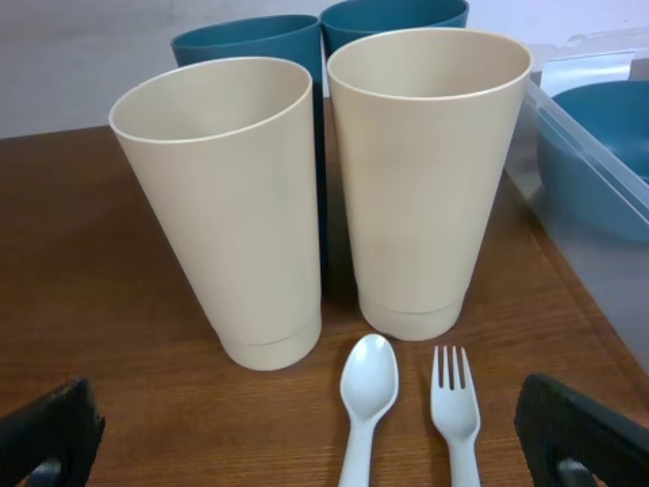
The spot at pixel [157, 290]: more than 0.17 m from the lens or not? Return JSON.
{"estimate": true}
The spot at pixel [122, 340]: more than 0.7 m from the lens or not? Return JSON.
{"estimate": false}
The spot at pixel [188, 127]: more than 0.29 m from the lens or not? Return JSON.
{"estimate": false}
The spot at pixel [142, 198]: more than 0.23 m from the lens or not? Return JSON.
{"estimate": true}
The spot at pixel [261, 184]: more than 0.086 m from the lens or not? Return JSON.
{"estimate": true}
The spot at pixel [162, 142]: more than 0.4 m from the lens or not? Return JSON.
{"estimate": false}
